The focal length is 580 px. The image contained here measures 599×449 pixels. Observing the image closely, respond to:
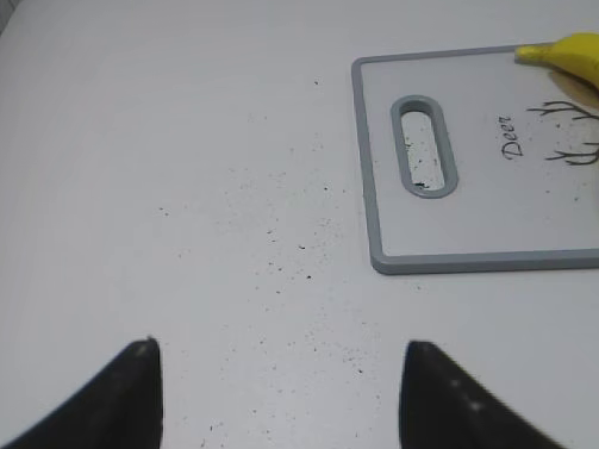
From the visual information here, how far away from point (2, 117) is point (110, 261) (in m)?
0.214

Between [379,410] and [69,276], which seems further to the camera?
[69,276]

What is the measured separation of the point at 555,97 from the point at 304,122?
199mm

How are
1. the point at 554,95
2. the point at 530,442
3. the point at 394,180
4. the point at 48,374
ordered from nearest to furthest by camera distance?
the point at 530,442 < the point at 48,374 < the point at 394,180 < the point at 554,95

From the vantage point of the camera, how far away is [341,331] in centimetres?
36.8

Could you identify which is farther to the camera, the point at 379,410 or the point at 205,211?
the point at 205,211

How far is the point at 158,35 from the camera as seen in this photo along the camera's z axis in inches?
23.12

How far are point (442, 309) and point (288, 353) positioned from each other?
10.1 centimetres

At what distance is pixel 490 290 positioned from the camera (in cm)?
38.1

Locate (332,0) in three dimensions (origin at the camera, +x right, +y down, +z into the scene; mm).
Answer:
(33, -227, 601)

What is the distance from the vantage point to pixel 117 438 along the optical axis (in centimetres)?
8.9

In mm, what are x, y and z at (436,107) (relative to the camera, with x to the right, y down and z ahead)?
(110, -94, 479)

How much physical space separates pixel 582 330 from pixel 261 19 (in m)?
0.411

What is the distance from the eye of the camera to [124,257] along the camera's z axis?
0.415m

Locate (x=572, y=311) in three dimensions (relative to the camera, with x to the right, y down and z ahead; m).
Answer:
(0.166, 0.053, 0.368)

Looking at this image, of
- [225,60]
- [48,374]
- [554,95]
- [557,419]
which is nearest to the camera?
[557,419]

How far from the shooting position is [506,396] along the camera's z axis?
1.106ft

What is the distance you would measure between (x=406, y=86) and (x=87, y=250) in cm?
29.1

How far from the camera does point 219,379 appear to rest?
1.159 feet

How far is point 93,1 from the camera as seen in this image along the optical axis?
637mm

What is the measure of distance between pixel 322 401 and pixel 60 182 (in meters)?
0.278

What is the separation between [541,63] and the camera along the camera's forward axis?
503 millimetres
